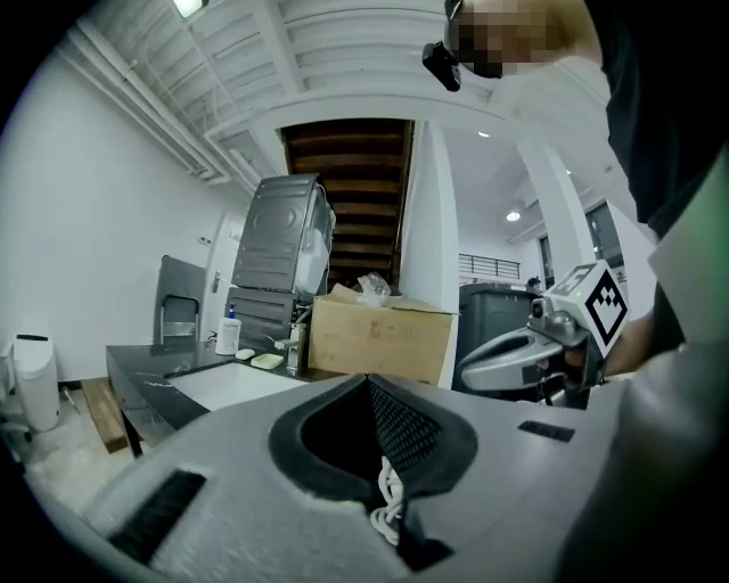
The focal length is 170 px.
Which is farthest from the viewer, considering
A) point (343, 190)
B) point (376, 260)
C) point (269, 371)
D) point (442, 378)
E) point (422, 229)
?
point (376, 260)

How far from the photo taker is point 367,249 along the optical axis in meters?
2.358

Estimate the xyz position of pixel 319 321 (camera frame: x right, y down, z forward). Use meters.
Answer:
(-0.173, 0.123, 0.638)

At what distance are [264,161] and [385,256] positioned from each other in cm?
210.5

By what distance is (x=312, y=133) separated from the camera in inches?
54.26

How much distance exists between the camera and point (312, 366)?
639mm

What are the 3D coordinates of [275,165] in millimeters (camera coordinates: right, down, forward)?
(-1097, -1522, 1688)

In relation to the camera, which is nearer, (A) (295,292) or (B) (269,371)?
(B) (269,371)

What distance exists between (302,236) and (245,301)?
1.821 feet

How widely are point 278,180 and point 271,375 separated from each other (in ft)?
4.237

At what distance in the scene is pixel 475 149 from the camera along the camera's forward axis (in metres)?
1.613

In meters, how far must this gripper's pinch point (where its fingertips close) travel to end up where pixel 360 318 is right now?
0.501

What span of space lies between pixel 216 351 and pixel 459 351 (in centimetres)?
126.5

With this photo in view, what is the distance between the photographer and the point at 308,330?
65.9cm

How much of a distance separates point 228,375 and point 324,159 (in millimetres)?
2044

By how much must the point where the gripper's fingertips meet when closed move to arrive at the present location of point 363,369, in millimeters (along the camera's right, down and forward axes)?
(-11, 249, 501)

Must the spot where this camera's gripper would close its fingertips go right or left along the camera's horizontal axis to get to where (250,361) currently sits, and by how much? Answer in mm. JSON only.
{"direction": "left", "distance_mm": 445}

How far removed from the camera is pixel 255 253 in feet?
3.286

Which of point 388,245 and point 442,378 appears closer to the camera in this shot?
point 442,378

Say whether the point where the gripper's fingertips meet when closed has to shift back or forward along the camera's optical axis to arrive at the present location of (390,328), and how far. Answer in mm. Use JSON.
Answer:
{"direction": "forward", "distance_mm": 484}

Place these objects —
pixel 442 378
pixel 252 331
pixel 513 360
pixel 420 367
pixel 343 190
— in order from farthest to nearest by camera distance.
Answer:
pixel 343 190, pixel 252 331, pixel 442 378, pixel 420 367, pixel 513 360

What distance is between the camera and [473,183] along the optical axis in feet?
7.349

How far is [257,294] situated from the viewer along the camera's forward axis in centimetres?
96.6

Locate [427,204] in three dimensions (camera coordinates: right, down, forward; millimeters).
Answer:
(478, -648, 1180)

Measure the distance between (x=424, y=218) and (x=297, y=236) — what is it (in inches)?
37.89

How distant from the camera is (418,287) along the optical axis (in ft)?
4.418

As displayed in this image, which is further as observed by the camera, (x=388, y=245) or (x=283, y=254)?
(x=388, y=245)
